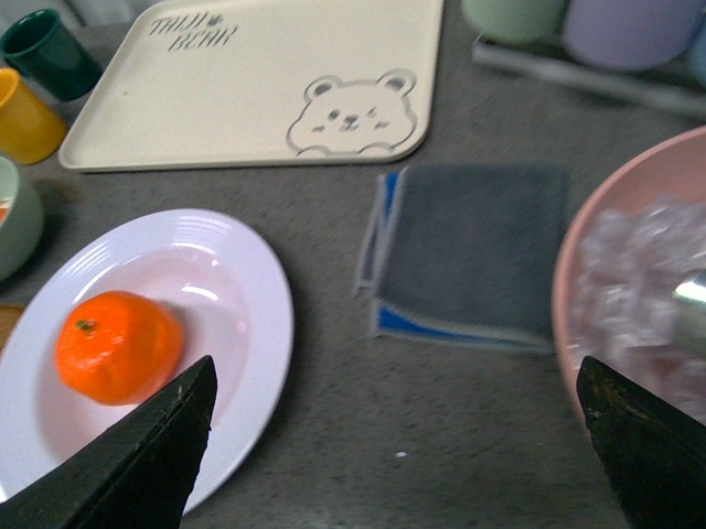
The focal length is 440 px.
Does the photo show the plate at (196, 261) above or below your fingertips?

In the photo, the plate at (196, 261) is above the fingertips.

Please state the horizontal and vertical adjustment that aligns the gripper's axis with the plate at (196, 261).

Move 13 centimetres to the left and 9 centimetres down.

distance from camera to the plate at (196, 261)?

Roughly 33 centimetres from the viewpoint.

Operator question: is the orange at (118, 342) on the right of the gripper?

no

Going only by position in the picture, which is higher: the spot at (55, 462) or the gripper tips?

In the picture, the gripper tips appear higher than the spot at (55, 462).

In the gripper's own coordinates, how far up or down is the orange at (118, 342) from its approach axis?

The gripper should go 10 centimetres down.

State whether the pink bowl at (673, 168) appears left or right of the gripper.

Should be right.

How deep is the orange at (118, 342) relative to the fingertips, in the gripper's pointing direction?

13 centimetres more.

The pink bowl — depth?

21 centimetres.

